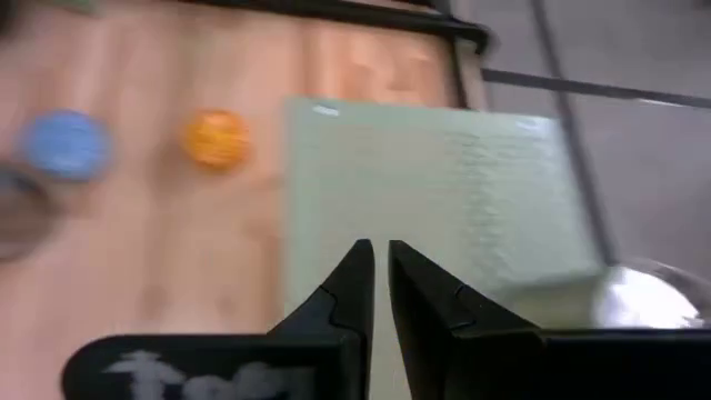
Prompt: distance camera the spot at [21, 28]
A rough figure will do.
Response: 39 centimeters

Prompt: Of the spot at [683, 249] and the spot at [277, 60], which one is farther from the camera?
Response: the spot at [683, 249]

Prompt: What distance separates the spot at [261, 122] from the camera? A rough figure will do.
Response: 42 centimeters

